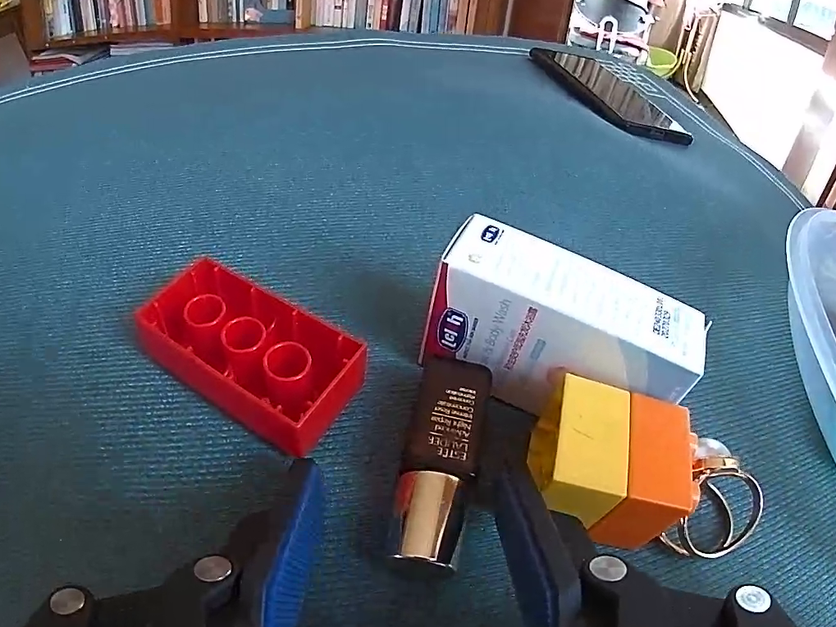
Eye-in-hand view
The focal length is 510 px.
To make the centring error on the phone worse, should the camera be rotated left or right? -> left
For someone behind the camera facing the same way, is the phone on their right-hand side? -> yes
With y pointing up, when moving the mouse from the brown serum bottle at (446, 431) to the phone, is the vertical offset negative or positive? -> positive
